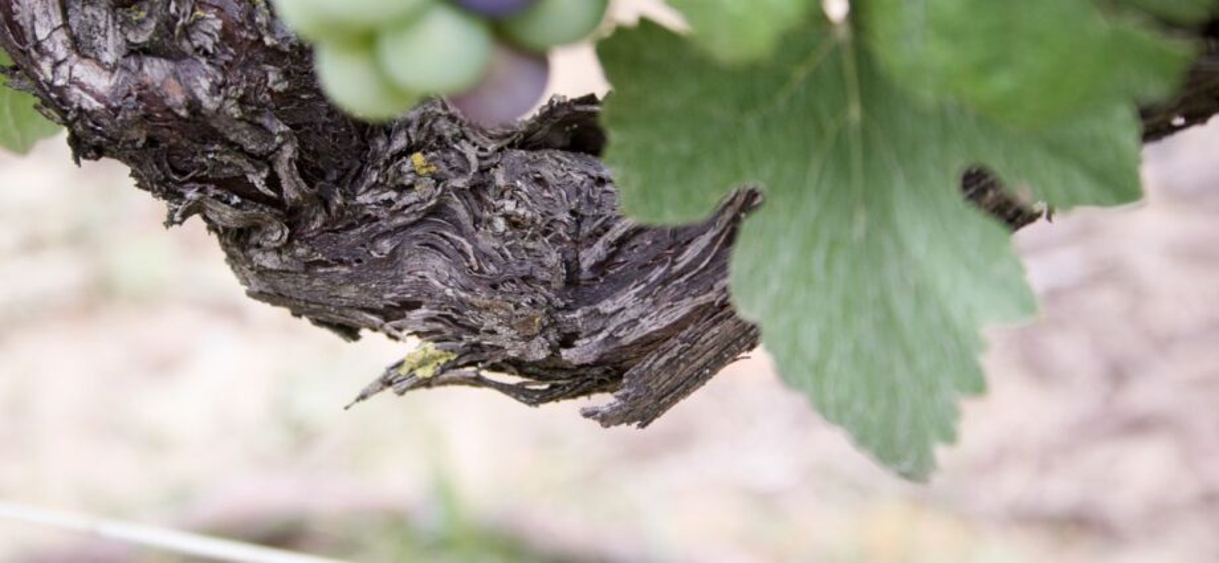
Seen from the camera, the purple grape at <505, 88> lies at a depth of twenty-five centimetres.
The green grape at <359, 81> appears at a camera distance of twenty-four centimetres.
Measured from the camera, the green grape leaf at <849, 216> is twenty-seven centimetres away.
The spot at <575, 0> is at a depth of twenty-four centimetres.
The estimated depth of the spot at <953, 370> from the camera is twenty-seven centimetres.
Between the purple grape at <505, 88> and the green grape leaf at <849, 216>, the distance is six centimetres.
